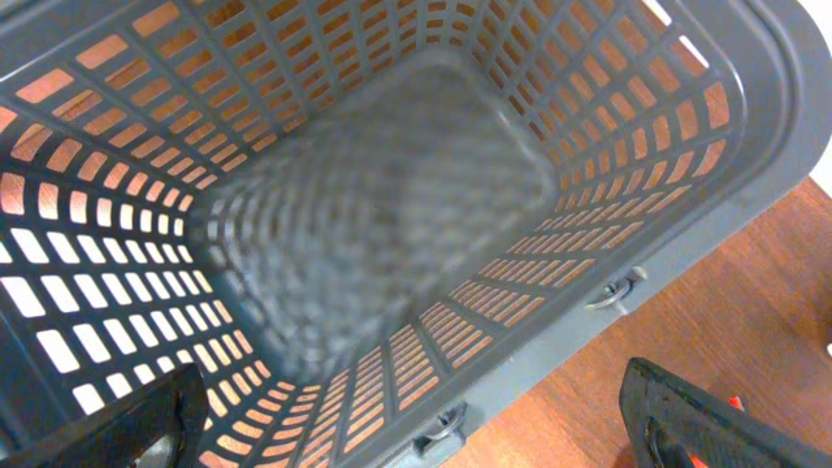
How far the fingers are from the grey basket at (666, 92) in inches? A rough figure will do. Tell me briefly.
My estimate: 11 in.

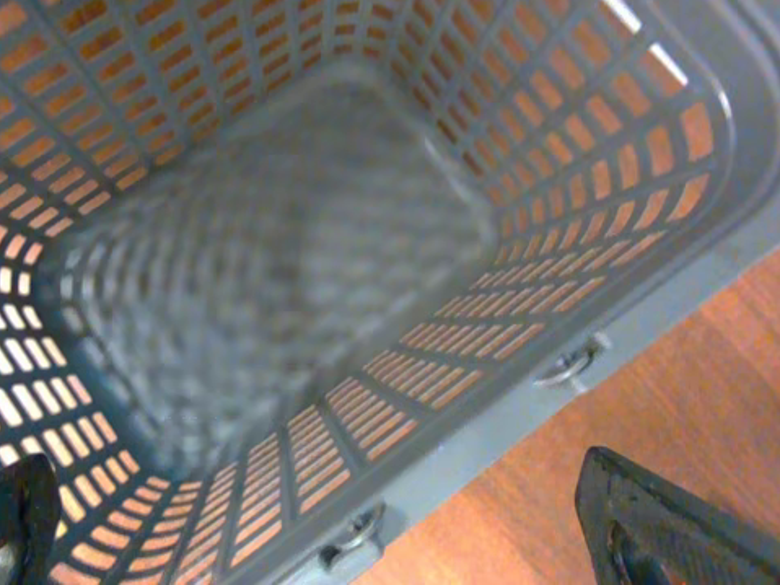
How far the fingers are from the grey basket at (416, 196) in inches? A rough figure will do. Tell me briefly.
My estimate: 16 in.

